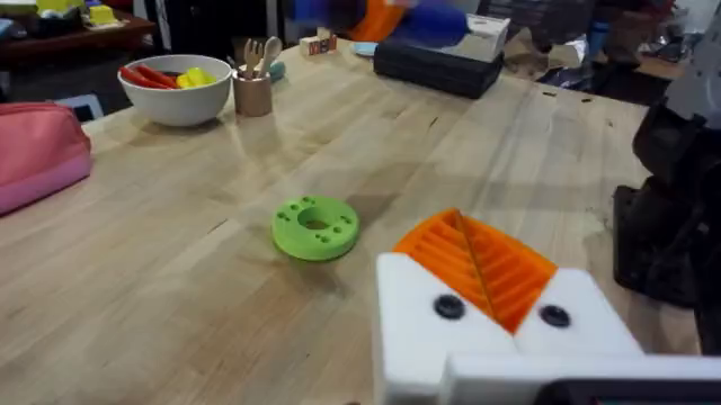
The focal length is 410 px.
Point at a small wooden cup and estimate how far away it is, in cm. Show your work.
Pixel: (251, 90)
Opposite edges: (233, 93), (270, 93)
Apparent size = 270 - 233 = 37 px
Real size ≈ 5.6 cm
Distance from the camera = focal length * real size / apparent size = 410 * 5.6 / 37 = 62.1 cm
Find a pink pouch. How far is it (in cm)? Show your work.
Pixel: (46, 161)
Opposite edges: (45, 102), (45, 196)
Apparent size = 196 - 102 = 94 px
Real size ≈ 10.6 cm
Distance from the camera = focal length * real size / apparent size = 410 * 10.6 / 94 = 46.2 cm
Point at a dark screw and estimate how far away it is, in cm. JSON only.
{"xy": [448, 307], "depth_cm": 11.4}
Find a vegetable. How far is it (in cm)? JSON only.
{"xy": [153, 74], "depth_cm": 59.8}
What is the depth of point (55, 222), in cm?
41.9
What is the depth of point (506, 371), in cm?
8.5
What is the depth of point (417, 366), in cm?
9.6
